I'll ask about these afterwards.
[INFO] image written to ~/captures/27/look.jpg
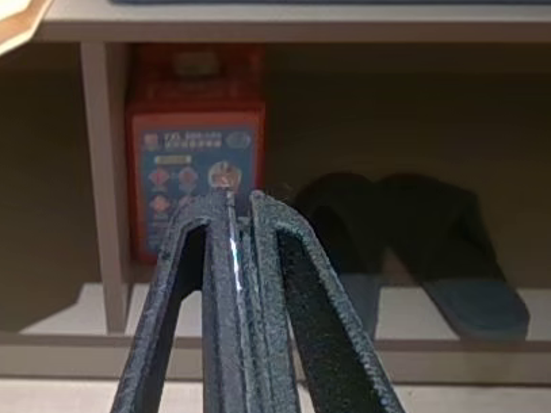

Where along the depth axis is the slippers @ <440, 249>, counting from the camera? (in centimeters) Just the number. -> 97.9
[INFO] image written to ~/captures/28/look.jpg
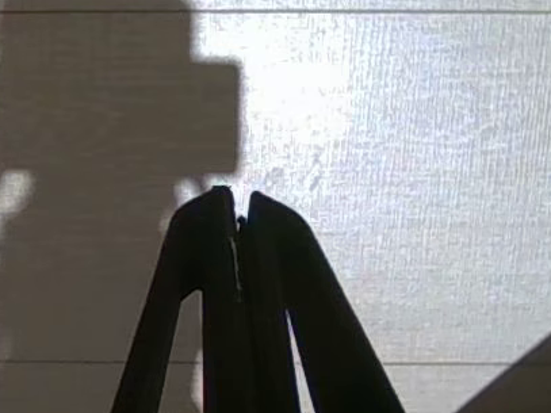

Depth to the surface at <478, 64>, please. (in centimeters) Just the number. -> 49.6
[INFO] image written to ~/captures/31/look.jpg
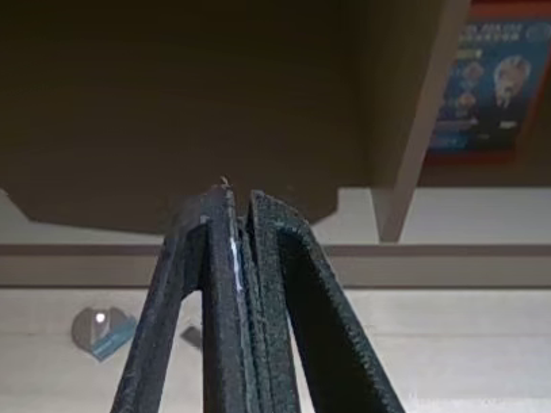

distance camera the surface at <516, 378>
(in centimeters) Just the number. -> 87.5
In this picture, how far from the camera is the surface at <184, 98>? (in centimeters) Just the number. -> 96.8
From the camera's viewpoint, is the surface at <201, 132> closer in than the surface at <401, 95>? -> no
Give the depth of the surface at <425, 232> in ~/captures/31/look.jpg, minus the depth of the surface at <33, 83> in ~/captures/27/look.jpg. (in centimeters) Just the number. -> -30.4
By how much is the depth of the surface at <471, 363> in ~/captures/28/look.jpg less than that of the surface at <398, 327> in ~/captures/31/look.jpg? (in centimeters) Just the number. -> 37.1
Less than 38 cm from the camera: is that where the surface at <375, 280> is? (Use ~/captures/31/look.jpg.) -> no
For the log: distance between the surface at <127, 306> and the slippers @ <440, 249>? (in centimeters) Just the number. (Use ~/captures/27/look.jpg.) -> 34.0
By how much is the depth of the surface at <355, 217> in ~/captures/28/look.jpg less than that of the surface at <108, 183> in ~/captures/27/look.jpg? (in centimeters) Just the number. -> 26.2
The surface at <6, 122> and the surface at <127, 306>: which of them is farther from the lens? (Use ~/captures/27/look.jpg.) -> surface at <6, 122>
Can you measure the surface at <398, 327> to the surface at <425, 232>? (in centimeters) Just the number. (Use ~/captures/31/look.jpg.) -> 9.8
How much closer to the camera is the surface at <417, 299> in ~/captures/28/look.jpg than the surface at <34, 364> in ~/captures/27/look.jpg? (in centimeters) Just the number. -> 39.2
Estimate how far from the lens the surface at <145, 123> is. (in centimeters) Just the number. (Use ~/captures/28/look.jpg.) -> 48.3
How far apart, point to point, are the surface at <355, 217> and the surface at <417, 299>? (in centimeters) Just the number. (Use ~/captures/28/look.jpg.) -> 6.1
